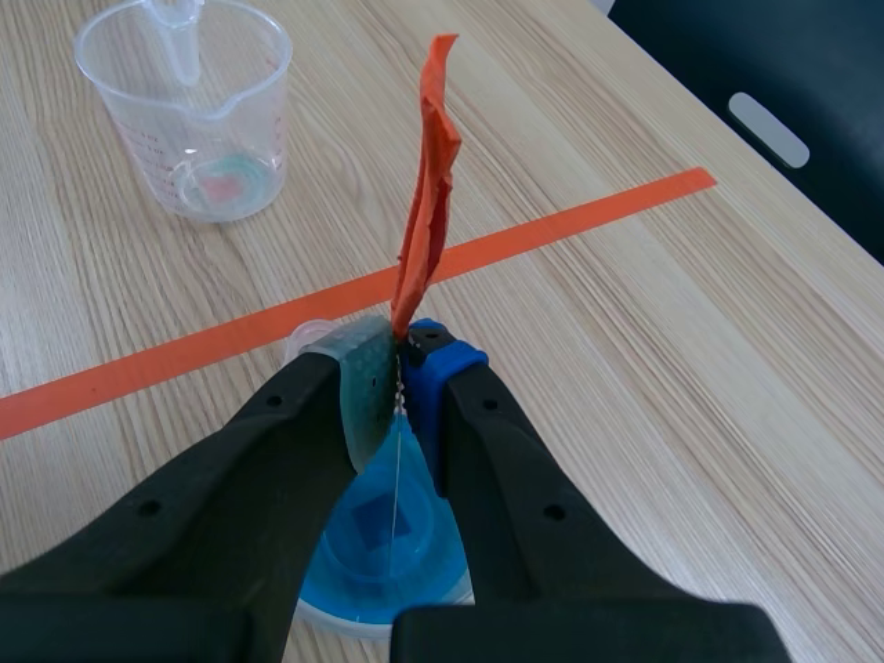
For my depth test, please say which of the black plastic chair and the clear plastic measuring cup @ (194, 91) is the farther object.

the black plastic chair

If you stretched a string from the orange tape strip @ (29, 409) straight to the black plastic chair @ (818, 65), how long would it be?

approx. 0.586 metres

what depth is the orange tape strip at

approx. 0.239 metres

